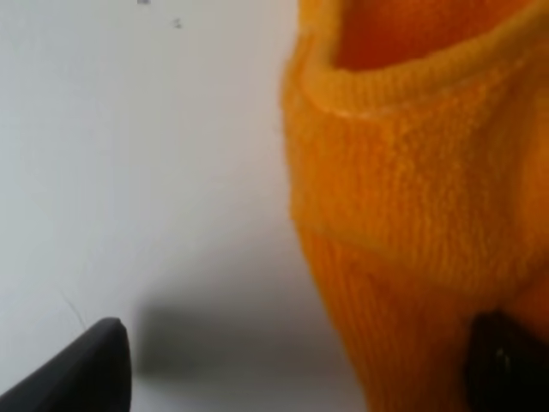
How far would I have to move to get from the towel at pixel (412, 197) to the spot at pixel (178, 210) in a straight line in cm? 5.3
How much distance separates the camera from the towel at pixel (412, 197) in cm? 10.1
From the camera, how far is the spot at pixel (537, 42) in cm? 9.8
the spot at pixel (427, 216) or the spot at pixel (203, 343) nearer to camera spot at pixel (427, 216)
Q: distance between the spot at pixel (44, 319) and the spot at pixel (223, 379) in cm? 4.5
How far from the spot at pixel (465, 142) is the spot at pixel (427, 216) in cm? 1.6
What is the direct line distance between the spot at pixel (203, 343) and the spot at pixel (537, 42) in cm? 9.6
the depth at the spot at pixel (465, 142) in cm? 9.9
